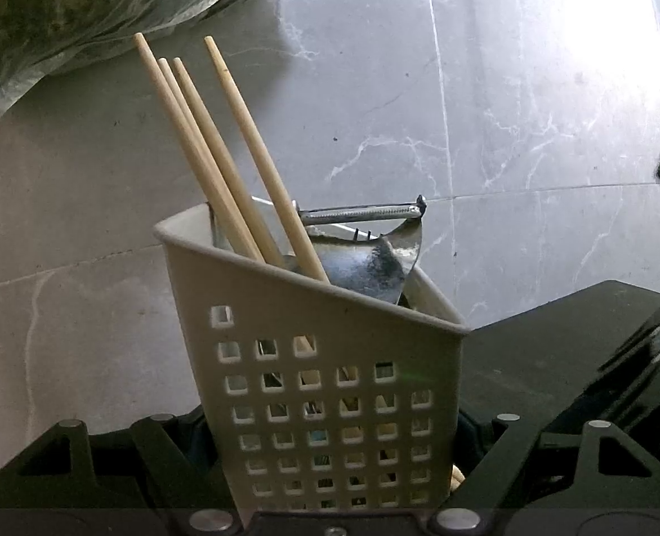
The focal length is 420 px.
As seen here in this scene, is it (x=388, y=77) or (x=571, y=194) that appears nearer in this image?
(x=388, y=77)

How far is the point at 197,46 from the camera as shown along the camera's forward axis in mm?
281

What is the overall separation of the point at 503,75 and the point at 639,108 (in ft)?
1.13

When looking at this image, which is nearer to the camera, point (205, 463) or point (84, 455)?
point (84, 455)

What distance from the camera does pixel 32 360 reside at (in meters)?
0.27

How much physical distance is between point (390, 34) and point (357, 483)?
0.36 m

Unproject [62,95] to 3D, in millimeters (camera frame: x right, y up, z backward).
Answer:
(-199, 133, -249)

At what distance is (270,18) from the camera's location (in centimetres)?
29.7

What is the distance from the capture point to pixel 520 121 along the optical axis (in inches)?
16.33

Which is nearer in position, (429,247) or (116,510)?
(116,510)

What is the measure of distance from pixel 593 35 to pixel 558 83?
0.14 meters

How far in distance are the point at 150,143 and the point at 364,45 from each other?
19.7cm

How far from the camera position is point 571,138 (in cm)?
45.4

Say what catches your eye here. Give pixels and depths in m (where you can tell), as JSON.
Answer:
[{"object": "white perforated utensil basket", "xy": [324, 377], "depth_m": 0.101}, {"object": "dark desk", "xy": [549, 354], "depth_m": 0.357}, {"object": "metal peeler", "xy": [371, 229]}, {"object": "grey marble-veined floor", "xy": [499, 106], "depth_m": 0.400}]

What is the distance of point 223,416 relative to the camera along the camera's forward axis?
10.4 cm

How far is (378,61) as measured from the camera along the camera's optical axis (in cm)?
33.9

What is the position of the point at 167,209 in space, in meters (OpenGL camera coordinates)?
(-0.122, 0.046, -0.299)

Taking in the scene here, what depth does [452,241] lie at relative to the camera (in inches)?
15.86
